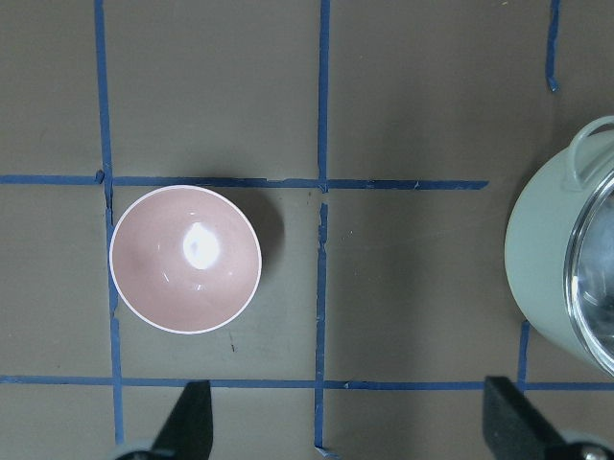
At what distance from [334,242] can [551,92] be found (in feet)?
0.934

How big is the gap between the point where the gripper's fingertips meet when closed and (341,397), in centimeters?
39.3

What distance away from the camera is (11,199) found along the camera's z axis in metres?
0.493

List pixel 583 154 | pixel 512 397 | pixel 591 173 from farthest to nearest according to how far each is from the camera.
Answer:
pixel 583 154 > pixel 591 173 > pixel 512 397

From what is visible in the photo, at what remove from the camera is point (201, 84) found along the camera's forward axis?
476mm

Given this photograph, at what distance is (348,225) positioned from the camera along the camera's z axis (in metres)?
0.497

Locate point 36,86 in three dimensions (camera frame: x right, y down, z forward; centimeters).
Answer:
(-29.5, -15.3, 47.5)

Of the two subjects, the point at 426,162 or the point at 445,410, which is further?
the point at 445,410

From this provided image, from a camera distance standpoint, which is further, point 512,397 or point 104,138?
point 104,138

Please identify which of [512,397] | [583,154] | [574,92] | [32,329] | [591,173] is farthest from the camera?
[32,329]

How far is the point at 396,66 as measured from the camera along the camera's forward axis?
0.473 m

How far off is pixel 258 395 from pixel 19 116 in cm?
41.1

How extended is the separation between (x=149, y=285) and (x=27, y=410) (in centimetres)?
23.6

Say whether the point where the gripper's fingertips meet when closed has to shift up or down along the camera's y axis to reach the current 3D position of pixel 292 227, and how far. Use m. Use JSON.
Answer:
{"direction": "up", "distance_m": 0.060}

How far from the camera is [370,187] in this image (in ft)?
1.611

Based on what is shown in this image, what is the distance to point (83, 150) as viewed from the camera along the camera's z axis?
1.592 feet

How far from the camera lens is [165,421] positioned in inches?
20.90

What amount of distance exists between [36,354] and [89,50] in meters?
0.351

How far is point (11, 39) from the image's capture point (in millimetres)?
468

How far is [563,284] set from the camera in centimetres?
38.2

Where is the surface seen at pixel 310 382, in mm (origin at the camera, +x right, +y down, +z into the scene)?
(-1, 182, 524)

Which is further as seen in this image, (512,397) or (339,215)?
(339,215)

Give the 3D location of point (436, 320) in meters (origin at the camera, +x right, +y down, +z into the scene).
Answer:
(0.145, 0.106, 0.513)

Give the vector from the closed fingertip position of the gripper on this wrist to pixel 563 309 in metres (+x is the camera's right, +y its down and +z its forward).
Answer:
(0.211, 0.012, 0.230)

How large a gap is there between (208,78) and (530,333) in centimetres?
46.2

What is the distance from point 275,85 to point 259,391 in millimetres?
351

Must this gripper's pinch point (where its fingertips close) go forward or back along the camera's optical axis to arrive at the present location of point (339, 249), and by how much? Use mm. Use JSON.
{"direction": "forward", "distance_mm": 341}
